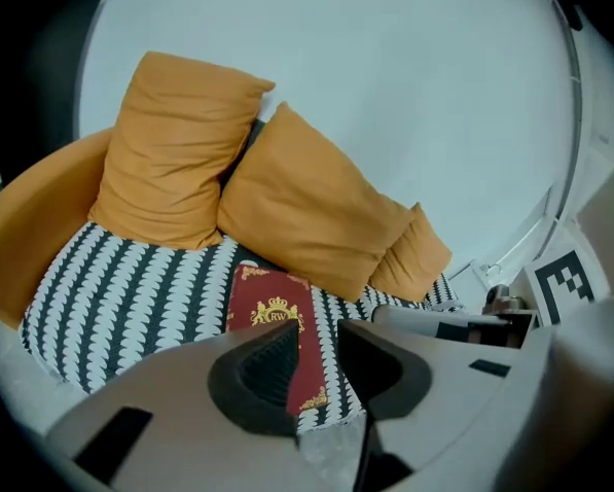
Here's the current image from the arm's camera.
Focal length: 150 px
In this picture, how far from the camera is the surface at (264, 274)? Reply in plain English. About 31.6 cm from the camera.
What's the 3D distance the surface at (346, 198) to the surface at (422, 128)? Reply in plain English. approx 44.6 cm
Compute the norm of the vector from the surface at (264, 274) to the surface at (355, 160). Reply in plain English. Close to 46.6 cm.
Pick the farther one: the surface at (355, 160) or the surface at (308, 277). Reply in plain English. The surface at (355, 160), it's more distant.
